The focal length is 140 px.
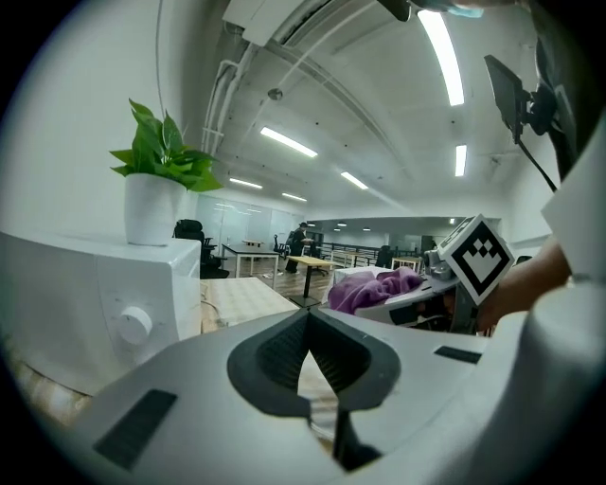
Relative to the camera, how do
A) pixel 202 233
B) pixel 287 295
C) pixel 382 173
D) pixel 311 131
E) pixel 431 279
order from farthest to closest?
pixel 382 173 → pixel 311 131 → pixel 287 295 → pixel 202 233 → pixel 431 279

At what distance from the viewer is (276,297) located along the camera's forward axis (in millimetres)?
659

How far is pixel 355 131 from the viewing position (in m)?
2.622

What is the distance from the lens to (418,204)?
383.8 centimetres

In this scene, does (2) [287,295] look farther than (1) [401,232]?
No

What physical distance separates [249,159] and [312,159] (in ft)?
7.226

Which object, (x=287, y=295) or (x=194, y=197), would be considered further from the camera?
(x=194, y=197)

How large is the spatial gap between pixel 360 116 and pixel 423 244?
4434mm

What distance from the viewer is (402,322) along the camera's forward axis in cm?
13.2

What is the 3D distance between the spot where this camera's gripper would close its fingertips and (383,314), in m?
0.094

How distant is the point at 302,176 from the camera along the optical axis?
207.21 inches

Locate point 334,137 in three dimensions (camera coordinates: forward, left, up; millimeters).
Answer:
(2985, -705, 2469)

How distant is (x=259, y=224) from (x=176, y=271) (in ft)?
19.140

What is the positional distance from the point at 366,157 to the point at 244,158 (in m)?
3.900

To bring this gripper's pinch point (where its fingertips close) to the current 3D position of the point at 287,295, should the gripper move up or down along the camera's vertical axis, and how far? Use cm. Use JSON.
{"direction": "down", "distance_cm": 94.1}

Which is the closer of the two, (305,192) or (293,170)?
(293,170)

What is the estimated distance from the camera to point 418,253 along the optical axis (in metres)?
4.183

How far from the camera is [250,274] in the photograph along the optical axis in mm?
3325

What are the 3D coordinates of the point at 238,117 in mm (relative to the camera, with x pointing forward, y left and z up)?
(2520, 1549, 2822)

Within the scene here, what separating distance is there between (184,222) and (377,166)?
4.696m

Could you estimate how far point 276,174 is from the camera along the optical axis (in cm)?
529.4

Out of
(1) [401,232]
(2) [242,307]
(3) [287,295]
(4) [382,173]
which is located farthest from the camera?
(1) [401,232]

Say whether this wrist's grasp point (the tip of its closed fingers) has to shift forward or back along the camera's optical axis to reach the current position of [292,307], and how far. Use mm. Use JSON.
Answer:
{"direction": "forward", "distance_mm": 464}

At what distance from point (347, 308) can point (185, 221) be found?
7.602 ft

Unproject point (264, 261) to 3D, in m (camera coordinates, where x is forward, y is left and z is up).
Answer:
(5.141, 1.505, -0.803)

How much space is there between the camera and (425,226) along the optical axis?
396.3cm

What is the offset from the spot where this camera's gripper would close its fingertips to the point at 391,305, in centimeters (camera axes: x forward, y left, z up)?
(2.8, -8.8, -2.0)
